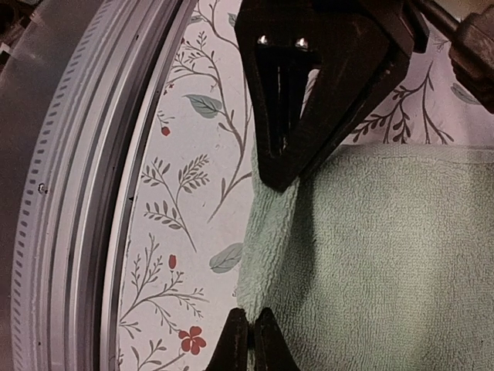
How far is the green towel at (369, 259) laterally from where the fingertips are?
right 5.6 cm
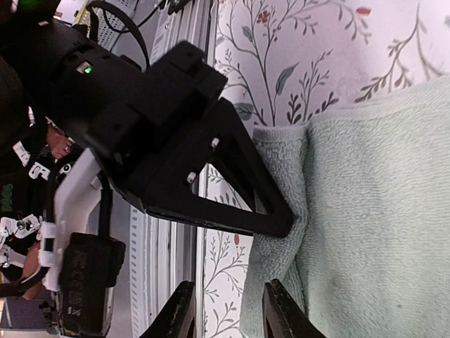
How far is the towel at (361, 174) laterally from where the fingertips are?
right 6.6 cm
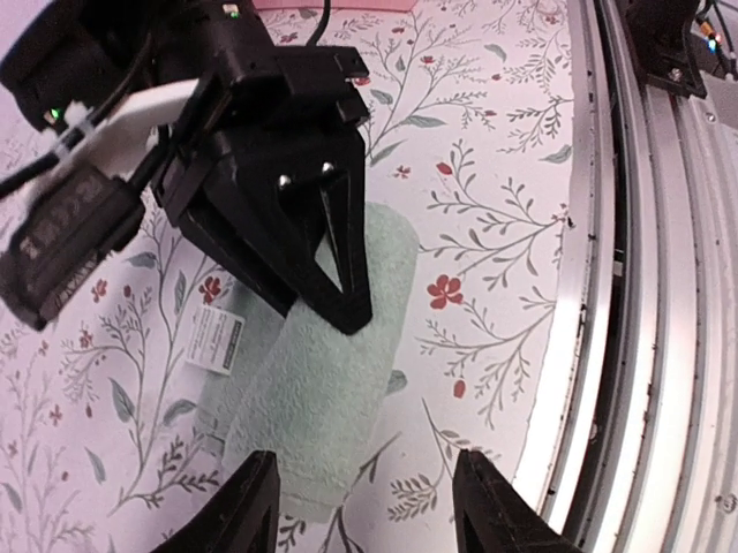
How far is the towel at (311, 402) laterally from where the fingertips are?
left 2.0 cm
